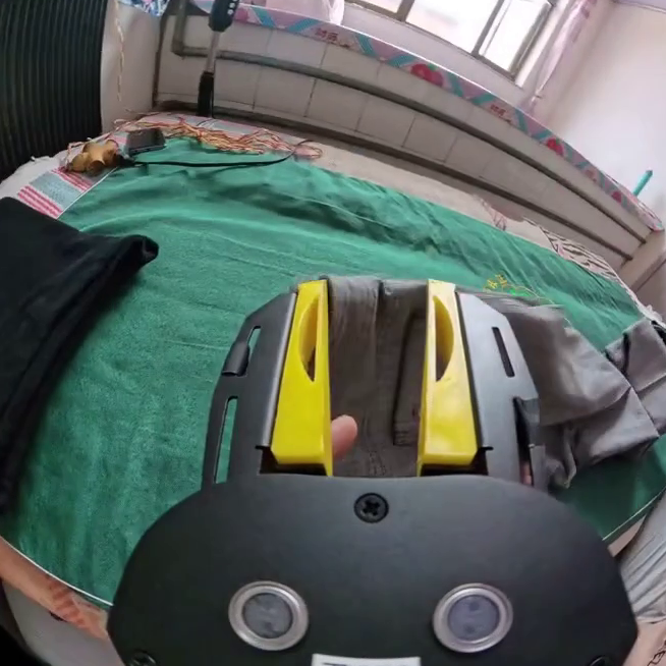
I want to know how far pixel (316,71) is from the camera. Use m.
Depth: 1.056 meters.
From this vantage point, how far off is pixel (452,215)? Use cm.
Roughly 79.8 centimeters from the viewpoint.
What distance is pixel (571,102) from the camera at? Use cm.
I'd say 231.9 centimeters.
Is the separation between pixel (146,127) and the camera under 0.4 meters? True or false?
False.
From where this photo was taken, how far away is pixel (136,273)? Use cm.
I'd estimate 42.8 centimeters.
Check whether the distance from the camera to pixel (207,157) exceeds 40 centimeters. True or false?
True.
